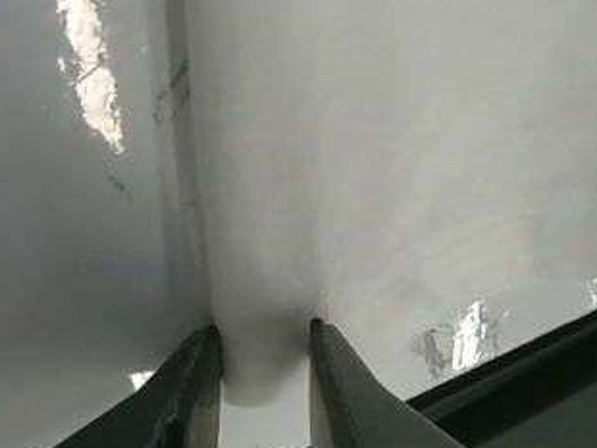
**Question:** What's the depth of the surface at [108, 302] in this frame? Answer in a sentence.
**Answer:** The surface at [108, 302] lies at roughly 13.4 cm from the camera.

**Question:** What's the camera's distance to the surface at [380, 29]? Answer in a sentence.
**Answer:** The z-distance from the camera to the surface at [380, 29] is 14.0 cm.

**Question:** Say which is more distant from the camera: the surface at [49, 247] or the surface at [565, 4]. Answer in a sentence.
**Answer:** In terms of distance to the camera, between the surface at [49, 247] and the surface at [565, 4] the larger belongs to the surface at [565, 4].

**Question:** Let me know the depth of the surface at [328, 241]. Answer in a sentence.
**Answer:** From the look of it, the surface at [328, 241] is 14.9 cm from the camera.

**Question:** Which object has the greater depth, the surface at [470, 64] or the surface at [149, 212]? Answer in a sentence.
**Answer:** Of the surface at [470, 64] and the surface at [149, 212], the one with the larger depth is the surface at [470, 64].

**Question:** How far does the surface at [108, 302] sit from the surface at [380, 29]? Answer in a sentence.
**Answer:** distance from the surface at [380, 29] to the surface at [108, 302] is roughly 7.0 cm

